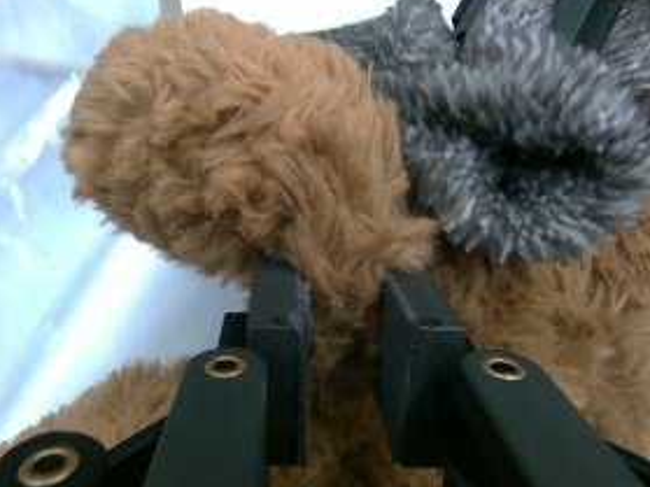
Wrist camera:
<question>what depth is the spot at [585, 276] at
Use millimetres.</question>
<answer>129 millimetres</answer>
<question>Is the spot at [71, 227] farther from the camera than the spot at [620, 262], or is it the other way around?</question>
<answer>The spot at [71, 227]</answer>
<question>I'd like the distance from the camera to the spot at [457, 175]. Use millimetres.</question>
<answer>103 millimetres</answer>
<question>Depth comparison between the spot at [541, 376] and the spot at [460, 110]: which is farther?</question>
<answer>The spot at [460, 110]</answer>
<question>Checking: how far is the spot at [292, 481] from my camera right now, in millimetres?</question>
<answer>93 millimetres</answer>
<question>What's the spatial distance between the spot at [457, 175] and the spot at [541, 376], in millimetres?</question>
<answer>45 millimetres</answer>
